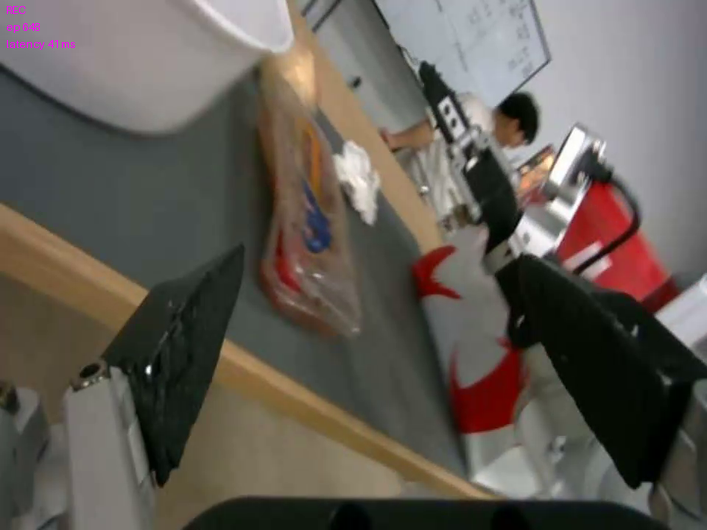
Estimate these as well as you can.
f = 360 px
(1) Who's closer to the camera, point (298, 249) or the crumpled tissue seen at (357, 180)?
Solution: Point (298, 249)
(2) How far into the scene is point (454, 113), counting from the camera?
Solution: 0.305 meters
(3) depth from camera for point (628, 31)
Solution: 3.055 meters
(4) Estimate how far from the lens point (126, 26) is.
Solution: 0.167 meters
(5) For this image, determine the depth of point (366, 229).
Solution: 0.513 meters
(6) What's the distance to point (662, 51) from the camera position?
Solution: 3.163 meters
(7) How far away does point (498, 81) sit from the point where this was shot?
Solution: 3.206 meters
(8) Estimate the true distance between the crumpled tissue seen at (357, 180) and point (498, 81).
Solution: 3.230 meters
